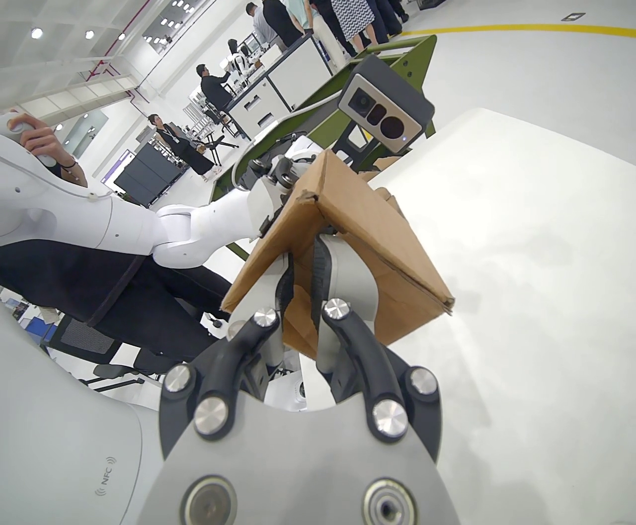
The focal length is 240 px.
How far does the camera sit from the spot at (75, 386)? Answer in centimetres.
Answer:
approx. 26.6 centimetres
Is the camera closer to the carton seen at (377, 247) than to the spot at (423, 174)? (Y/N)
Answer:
Y
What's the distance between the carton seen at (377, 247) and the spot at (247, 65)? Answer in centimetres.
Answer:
approx. 428.2 centimetres
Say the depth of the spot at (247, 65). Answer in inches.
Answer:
approx. 130.2 inches
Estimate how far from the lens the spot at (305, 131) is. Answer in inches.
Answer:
approx. 28.6 inches
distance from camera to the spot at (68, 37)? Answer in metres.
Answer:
approx. 3.465 metres
